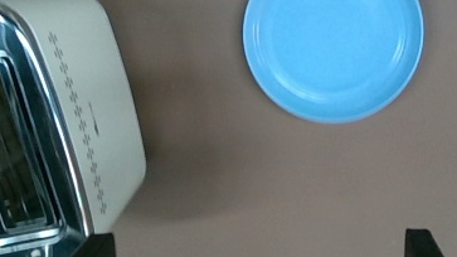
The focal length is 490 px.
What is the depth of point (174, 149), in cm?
58.3
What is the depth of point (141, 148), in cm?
55.7
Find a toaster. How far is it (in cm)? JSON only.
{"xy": [23, 64], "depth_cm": 38.1}
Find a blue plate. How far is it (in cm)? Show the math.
Location: (334, 25)
Edge pixels: (243, 32), (423, 32)
Span in the image = 423 − 243 = 180 px
Physical span ≈ 19.9 cm
Depth = focal length × physical span ÷ span in the image = 490 × 19.9 ÷ 180 = 54.2 cm
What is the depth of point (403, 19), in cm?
54.3
